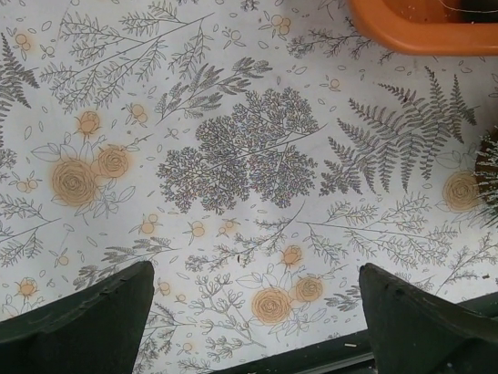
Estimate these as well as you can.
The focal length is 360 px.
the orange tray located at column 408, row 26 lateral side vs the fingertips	right
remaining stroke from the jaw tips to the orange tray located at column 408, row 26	0.14m
